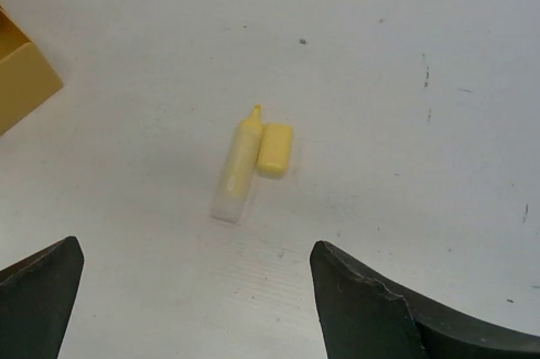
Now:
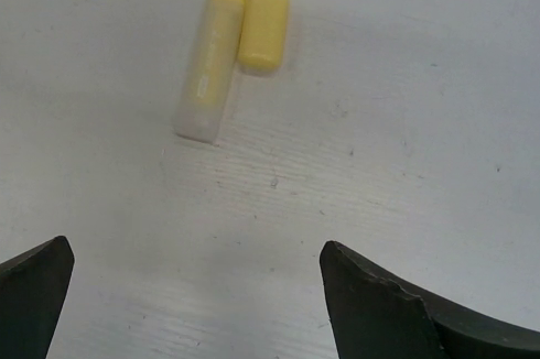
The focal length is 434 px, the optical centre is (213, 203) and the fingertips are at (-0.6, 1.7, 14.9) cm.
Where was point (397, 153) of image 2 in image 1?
[372, 235]
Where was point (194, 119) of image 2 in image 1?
[224, 205]
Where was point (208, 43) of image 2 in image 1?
[236, 155]
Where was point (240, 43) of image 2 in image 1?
[259, 156]
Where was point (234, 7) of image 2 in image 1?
[255, 132]
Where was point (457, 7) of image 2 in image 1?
[412, 137]
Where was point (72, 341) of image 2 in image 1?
out of view
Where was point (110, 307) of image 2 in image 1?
[150, 344]
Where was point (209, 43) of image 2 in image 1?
[237, 155]
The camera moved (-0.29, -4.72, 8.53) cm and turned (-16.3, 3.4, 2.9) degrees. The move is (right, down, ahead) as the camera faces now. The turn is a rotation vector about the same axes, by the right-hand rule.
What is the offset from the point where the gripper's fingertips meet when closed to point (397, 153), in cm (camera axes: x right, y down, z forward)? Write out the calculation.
Same point in image 1: (372, 235)
Lens distortion: small
With the camera's turn undone = (372, 235) rotated by (16.3, -3.4, -2.9) degrees = (345, 103)
Disparity in x = 345 − 397 = -52 px
Pixels from centre = 345 − 213 = 132 px
Depth = (focal length × move right − pixels from centre × move ahead) / disparity = (434 × (-0.29) − 132 × 8.53) / (-52) = (-125.86 − 1125.96) / (-52) = -1251.82 / (-52) = 24.1 cm
Right of the camera = (x − centre x) × depth / focal length = (397 − 213) × 24.1 / 434 = 10.2 cm
Down from the camera = (y − centre y) × depth / focal length = (153 − 203) × 24.1 / 434 = -2.8 cm
Offset = (right, down, depth) − fingertips = (10.2, -2.8, 24.1) − (-0.6, 1.7, 14.9) = (10.8, -4.5, 9.2) cm
Between the fingers? no
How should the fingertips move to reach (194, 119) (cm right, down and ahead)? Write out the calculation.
Same point in image 1: (224, 205)
Lens distortion: small
With the camera's turn undone = (224, 205) rotated by (16.3, -3.4, -2.9) degrees = (195, 78)
Disparity in y = 78 − 119 = -41 px
Pixels from centre = 78 − 203 = -125 px
Depth = (focal length × move down − pixels from centre × move ahead) / disparity = (434 × (-4.72) − (-125) × 8.53) / (-41) = (-2048.48 − (-1066.25)) / (-41) = -982.23 / (-41) = 24.0 cm
Right of the camera = (x − centre x) × depth / focal length = (194 − 213) × 24.0 / 434 = -1.1 cm
Down from the camera = (y − centre y) × depth / focal length = (119 − 203) × 24.0 / 434 = -4.6 cm
Offset = (right, down, depth) − fingertips = (-1.1, -4.6, 24.0) − (-0.6, 1.7, 14.9) = (-0.5, -6.3, 9.1) cm
Between the fingers? no
